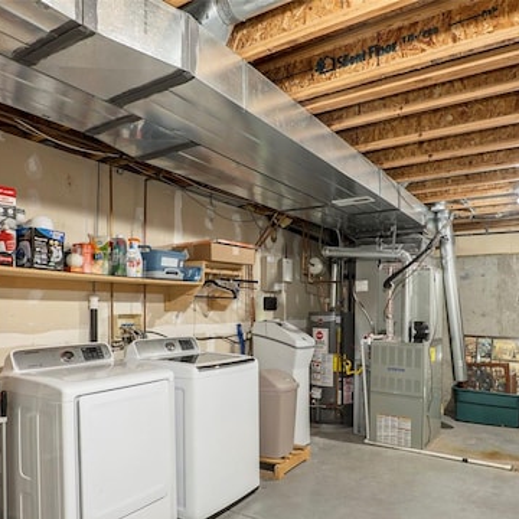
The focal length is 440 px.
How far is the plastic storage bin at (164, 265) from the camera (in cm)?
322.1
